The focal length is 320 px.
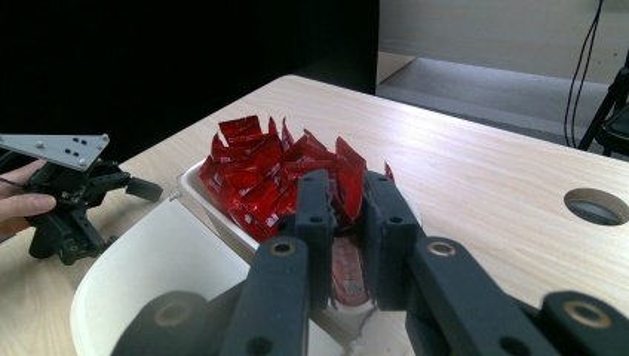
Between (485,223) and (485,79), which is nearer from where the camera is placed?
(485,223)

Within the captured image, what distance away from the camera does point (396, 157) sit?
1.376 feet

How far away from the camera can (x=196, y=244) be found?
0.195m

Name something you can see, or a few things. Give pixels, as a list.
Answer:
- red packet (346, 270)

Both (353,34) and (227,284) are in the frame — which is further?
(353,34)

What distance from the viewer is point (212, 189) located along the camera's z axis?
0.187 metres

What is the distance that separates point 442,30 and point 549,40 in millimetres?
433

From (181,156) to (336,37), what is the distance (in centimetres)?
103.2

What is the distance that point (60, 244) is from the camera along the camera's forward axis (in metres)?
0.302

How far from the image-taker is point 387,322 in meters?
0.256

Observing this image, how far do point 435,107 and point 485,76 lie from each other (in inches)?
18.01

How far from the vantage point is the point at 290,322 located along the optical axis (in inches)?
2.02

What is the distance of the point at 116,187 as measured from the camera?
0.399 m

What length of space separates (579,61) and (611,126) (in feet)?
1.866

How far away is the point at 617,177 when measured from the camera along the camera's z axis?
334 millimetres

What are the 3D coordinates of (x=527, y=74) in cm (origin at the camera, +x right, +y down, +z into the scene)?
(120.0, -57.7, 179.9)

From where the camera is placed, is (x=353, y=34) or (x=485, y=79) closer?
(x=353, y=34)

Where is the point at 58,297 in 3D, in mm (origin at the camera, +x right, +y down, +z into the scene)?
(-268, 126, 336)
